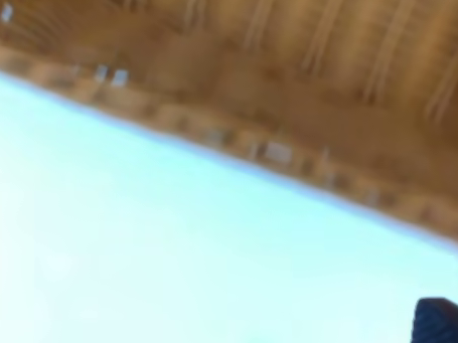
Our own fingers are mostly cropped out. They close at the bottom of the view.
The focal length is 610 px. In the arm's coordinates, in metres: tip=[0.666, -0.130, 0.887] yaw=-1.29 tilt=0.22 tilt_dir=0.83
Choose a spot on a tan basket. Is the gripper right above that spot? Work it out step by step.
Tan basket: pixel (307, 54)
Where the gripper would land: (200, 167)
Gap right in the image ≈ 0.042 m
Gap up in the image ≈ 0.051 m
Image right, in the arm's axes = (cos(yaw), sin(yaw)) = (cos(-1.29), sin(-1.29)) = (0.277, -0.961)
Image up, in the arm's axes = (-sin(yaw), cos(yaw)) = (0.961, 0.277)
Move = gap right × image right + gap up × image up = 0.042 × (0.277, -0.961) + 0.051 × (0.961, 0.277) = (0.061, -0.026) m
Target = tip + move = (0.666, -0.130) + (0.061, -0.026) = (0.727, -0.156) m
Length of the move = √(0.061² + (-0.026)²) = 0.066 m
Lined up (within 0.02 m)? 0.066 ≥ 0.02, so no
